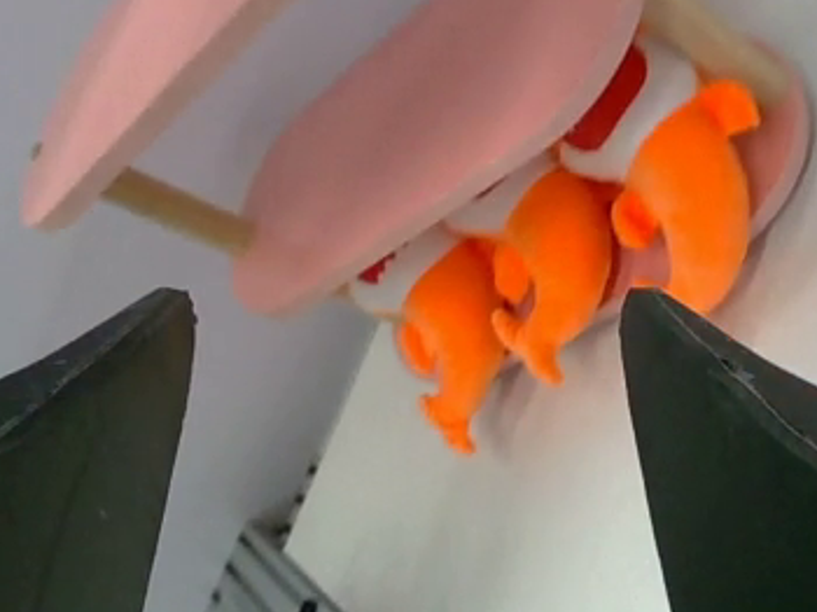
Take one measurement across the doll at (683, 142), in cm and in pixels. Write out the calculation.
Real size ≈ 11.4 cm
Opposite edges: (631, 245), (715, 81)
Size in pixels = √((715 − 631)² + (245 − 81)²) = 184 px
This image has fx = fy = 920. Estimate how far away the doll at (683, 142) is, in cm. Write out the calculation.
Depth = focal length × real size ÷ size in pixels = 920 × 11.4 ÷ 184 = 57.0 cm
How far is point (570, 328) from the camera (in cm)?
59.7
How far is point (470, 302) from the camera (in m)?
0.66
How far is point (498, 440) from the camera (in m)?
0.69
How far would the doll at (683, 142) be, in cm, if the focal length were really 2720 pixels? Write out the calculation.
Depth = focal length × real size ÷ size in pixels = 2720 × 11.4 ÷ 184 = 168.5 cm
